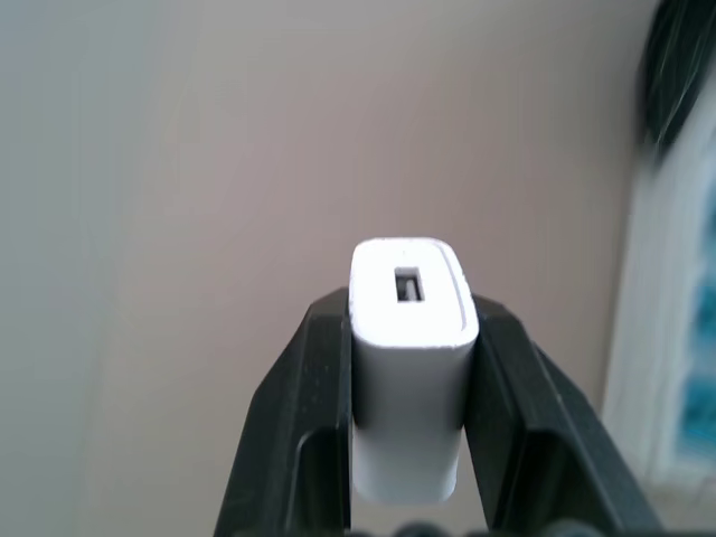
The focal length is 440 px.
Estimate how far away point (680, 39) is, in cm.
19.1
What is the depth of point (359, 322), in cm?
7.7
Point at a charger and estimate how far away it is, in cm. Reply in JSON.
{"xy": [411, 370], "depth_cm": 7.5}
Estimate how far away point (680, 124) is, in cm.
19.7
